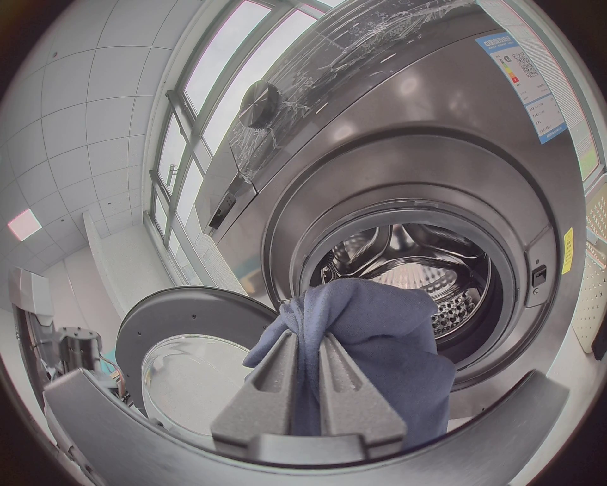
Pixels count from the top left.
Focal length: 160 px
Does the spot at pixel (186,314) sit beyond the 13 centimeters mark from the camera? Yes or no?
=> Yes.
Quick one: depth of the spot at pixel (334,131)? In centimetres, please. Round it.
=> 14
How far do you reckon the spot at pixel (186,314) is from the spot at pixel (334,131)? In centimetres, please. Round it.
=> 34
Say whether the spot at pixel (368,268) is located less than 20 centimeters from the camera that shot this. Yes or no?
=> No.
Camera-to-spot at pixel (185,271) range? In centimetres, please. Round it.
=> 283
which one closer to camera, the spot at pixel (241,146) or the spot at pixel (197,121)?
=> spot at pixel (241,146)
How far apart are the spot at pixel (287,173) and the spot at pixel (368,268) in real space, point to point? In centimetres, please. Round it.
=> 43
